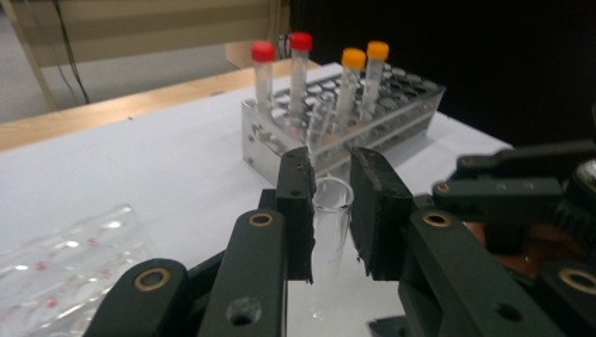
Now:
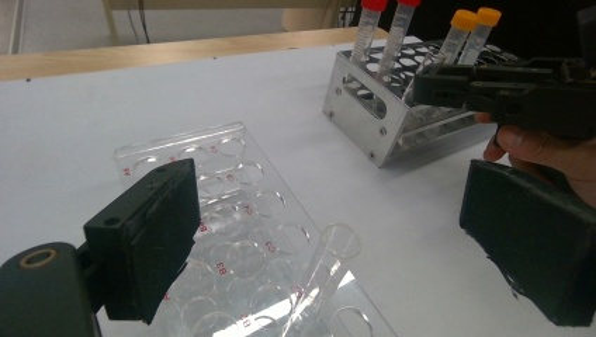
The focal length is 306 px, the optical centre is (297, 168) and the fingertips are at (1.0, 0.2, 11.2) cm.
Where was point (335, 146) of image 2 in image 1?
[255, 194]
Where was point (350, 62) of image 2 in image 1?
[255, 111]
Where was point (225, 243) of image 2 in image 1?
out of view
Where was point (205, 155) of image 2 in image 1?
[84, 249]
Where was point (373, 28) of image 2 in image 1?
[269, 77]
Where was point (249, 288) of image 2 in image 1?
out of view
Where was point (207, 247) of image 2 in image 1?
out of view
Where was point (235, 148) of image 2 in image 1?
[119, 234]
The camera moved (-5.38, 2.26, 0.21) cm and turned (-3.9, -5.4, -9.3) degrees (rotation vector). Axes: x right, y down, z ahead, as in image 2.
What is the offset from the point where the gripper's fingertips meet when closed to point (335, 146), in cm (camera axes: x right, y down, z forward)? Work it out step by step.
Same point in image 1: (255, 194)
Lens distortion: small
Without the rotation = (255, 194) rotated by (3.9, 5.4, 9.3) degrees = (282, 168)
Disparity in x = 282 - 335 = -53 px
Pixels from centre = 282 - 297 = -15 px
Depth = (focal length · move right - pixels from centre · move ahead) / disparity = (306 · (-5.38) - (-15) · 0.21) / (-53) = (-1646.28 - (-3.15)) / (-53) = -1643.13 / (-53) = 31.0 cm
Right of the camera = (x - centre x) · depth / focal length = (335 - 297) · 31.0 / 306 = 3.8 cm
Down from the camera = (y - centre y) · depth / focal length = (146 - 168) · 31.0 / 306 = -2.2 cm
Offset = (right, down, depth) - fingertips = (3.8, -2.2, 31.0) - (1.0, 0.2, 11.2) = (2.8, -2.4, 19.8) cm
Between the fingers? no
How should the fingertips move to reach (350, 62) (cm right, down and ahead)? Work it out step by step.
Same point in image 1: (255, 111)
Lens distortion: small
Without the rotation = (255, 111) rotated by (3.9, 5.4, 9.3) degrees = (295, 86)
Disparity in x = 295 - 350 = -55 px
Pixels from centre = 295 - 297 = -2 px
Depth = (focal length · move right - pixels from centre · move ahead) / disparity = (306 · (-5.38) - (-2) · 0.21) / (-55) = (-1646.28 - (-0.42)) / (-55) = -1645.86 / (-55) = 29.9 cm
Right of the camera = (x - centre x) · depth / focal length = (350 - 297) · 29.9 / 306 = 5.2 cm
Down from the camera = (y - centre y) · depth / focal length = (62 - 168) · 29.9 / 306 = -10.4 cm
Offset = (right, down, depth) - fingertips = (5.2, -10.4, 29.9) - (1.0, 0.2, 11.2) = (4.2, -10.6, 18.7) cm
Between the fingers? no
